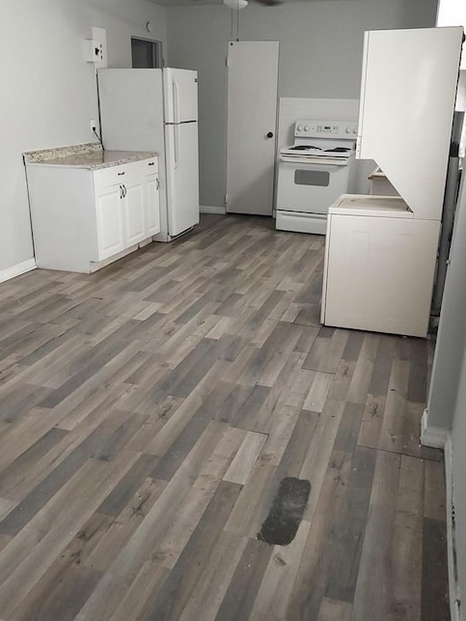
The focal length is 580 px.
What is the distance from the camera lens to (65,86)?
203 inches

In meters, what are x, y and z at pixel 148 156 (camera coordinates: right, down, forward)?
(-0.82, -1.49, 5.55)

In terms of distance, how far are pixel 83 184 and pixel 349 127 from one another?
3400 millimetres

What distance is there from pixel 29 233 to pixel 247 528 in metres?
3.66

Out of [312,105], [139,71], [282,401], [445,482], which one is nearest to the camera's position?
[445,482]

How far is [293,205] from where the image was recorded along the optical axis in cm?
631

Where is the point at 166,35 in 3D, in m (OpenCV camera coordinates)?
(-0.82, -3.39, 6.99)

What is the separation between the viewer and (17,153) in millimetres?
4677

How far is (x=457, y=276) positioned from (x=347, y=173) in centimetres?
389

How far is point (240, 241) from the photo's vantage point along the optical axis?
19.8 feet

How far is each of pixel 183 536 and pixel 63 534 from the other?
1.39 feet

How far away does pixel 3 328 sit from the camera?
3806 mm

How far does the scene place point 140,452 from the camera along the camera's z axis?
253 cm

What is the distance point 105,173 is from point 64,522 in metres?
3.37

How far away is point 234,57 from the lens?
6781mm

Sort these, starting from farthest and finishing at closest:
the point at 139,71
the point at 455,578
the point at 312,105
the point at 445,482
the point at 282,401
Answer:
the point at 312,105
the point at 139,71
the point at 282,401
the point at 445,482
the point at 455,578

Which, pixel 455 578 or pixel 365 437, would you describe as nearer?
pixel 455 578

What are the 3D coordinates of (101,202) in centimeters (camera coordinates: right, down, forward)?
(-110, -91, 482)

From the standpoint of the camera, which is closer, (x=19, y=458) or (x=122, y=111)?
(x=19, y=458)

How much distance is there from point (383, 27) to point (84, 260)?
4171 millimetres

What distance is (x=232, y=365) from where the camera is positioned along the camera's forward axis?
3327 millimetres

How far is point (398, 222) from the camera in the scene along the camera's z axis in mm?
3552

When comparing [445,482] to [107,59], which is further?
[107,59]
